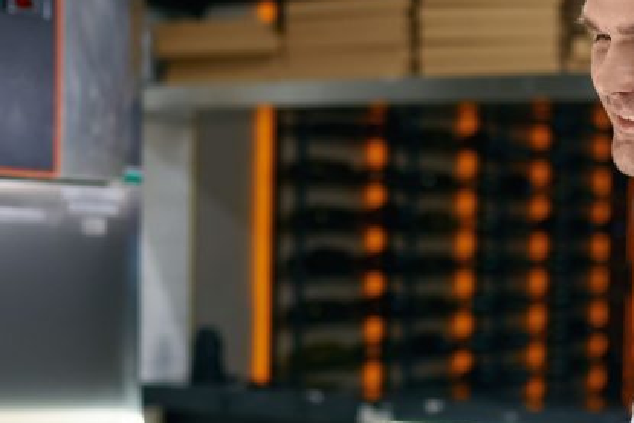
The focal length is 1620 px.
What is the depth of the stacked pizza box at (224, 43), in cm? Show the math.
Edge pixels: (151, 50), (282, 43)
True size ~ 32.8 cm
Apparent size = sqrt((282 - 151)**2 + (50 - 43)**2) = 131 px
Distance = focal length * true size / apparent size = 1620 * 32.8 / 131 = 405.6 cm
